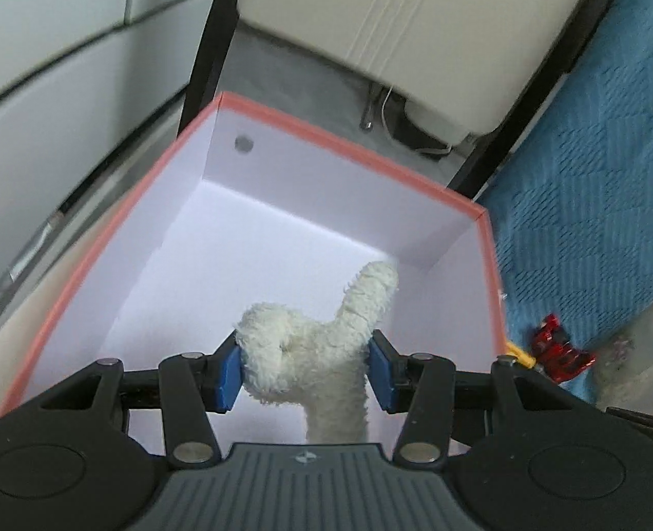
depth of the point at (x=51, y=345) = 17.1 centimetres.
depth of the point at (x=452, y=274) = 41.6 centimetres.
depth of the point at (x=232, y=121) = 36.2 centimetres.
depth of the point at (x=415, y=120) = 139.7 centimetres.
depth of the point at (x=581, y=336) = 50.8 centimetres.
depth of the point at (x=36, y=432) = 5.3 centimetres.
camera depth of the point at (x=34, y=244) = 39.2 centimetres.
